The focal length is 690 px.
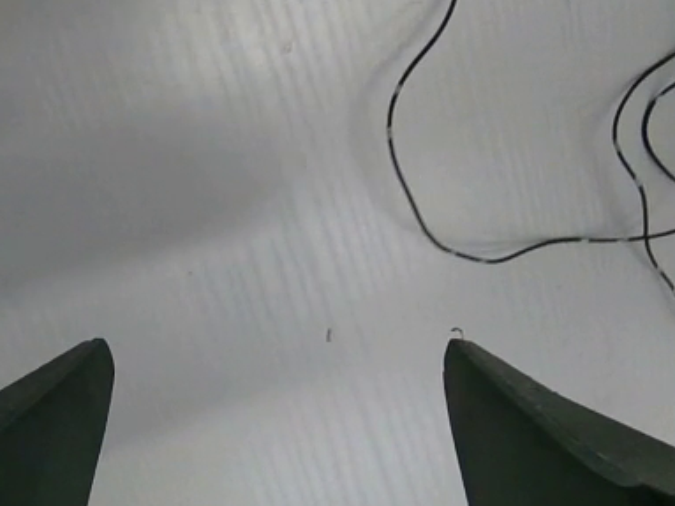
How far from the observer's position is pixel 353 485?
256mm

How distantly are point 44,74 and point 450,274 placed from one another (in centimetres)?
14.3

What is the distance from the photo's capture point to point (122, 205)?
0.656 ft

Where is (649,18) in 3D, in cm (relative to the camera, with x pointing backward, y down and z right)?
(-23.7, -7.6, 10.1)

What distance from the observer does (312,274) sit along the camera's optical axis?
0.226 m

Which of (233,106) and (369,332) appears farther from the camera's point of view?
(369,332)

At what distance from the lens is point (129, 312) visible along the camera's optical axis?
0.689ft

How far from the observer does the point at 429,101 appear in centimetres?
22.1

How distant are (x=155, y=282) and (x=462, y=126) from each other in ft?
0.360

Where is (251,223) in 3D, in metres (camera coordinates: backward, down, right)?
(-0.214, -0.009, -0.028)

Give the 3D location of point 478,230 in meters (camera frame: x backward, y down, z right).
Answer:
(-0.240, -0.007, 0.046)

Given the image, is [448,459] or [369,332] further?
[448,459]

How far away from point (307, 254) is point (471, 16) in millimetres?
89

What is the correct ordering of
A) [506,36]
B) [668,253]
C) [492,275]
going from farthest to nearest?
[668,253] > [492,275] > [506,36]

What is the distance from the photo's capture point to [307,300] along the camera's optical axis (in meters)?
0.228

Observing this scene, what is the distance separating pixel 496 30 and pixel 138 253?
0.428 feet

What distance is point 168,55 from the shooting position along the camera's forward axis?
19.2 centimetres

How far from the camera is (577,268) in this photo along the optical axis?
0.258 metres

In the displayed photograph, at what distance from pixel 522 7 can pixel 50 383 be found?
0.596 feet

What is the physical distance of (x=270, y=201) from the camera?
0.214 m

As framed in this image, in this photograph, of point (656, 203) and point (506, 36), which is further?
point (656, 203)

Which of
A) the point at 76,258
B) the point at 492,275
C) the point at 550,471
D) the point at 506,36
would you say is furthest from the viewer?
the point at 492,275

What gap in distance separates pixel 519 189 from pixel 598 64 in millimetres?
48
